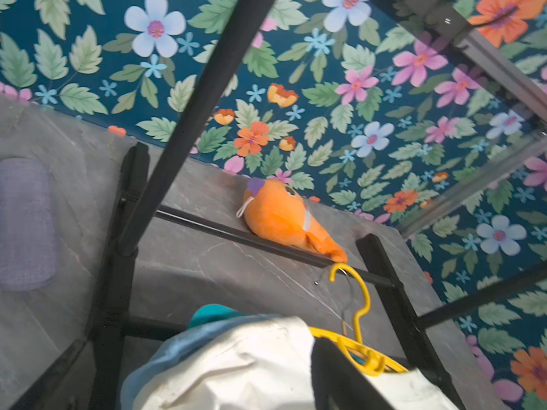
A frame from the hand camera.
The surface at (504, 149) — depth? 859 millimeters.
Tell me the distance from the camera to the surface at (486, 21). 562 millimeters.
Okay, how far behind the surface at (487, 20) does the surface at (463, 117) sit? 175 millimeters.
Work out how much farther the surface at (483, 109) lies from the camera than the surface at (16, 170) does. 442 millimeters.
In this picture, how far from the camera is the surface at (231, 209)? 559 millimeters.
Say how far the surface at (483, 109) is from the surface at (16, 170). 864 millimeters.
